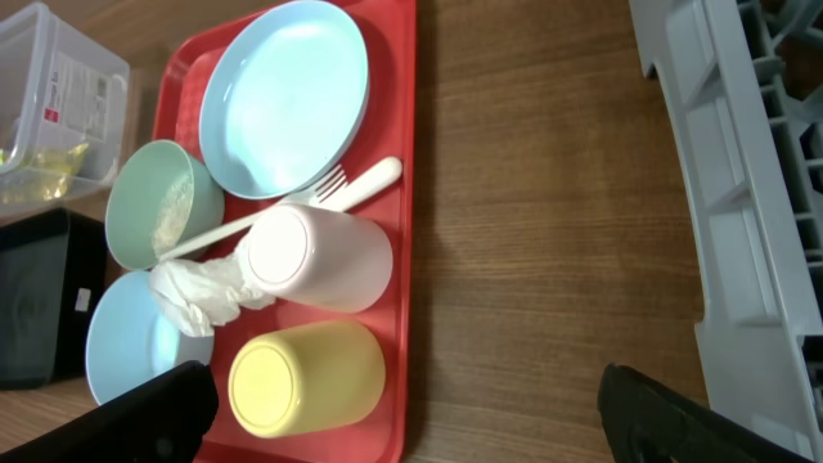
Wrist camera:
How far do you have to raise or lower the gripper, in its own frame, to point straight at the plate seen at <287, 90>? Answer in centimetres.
up by 3 centimetres
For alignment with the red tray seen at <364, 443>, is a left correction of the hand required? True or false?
true
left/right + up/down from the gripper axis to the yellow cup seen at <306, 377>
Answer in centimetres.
left by 6 centimetres and down by 10 centimetres
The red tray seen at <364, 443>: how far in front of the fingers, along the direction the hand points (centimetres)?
around 13 centimetres
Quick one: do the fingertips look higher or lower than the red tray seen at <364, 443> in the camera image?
higher
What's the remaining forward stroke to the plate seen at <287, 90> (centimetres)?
around 33 centimetres
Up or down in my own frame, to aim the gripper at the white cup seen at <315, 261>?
down
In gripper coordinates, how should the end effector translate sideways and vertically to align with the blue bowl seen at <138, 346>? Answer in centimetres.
left by 26 centimetres and down by 19 centimetres
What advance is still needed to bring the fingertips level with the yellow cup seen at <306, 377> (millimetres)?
around 104 millimetres
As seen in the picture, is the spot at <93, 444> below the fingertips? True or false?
true
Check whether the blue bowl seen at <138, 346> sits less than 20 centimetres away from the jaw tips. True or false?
false
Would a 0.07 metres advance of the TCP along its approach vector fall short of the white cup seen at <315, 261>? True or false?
true
